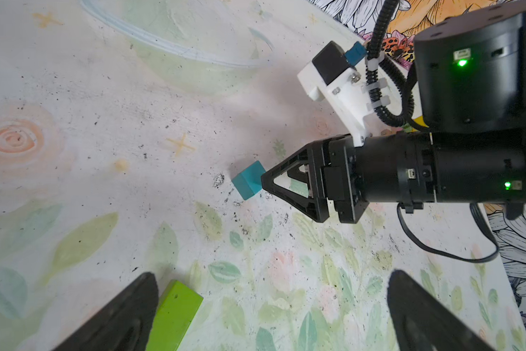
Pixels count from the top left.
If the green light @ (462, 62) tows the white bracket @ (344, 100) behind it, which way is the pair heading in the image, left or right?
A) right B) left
A
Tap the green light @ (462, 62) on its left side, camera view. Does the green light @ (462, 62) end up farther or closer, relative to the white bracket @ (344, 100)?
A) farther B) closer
A
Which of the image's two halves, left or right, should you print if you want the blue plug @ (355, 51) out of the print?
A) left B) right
A
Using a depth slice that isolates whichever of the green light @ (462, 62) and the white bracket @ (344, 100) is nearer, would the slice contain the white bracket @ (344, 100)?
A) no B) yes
A
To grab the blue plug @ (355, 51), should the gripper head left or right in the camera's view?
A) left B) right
B
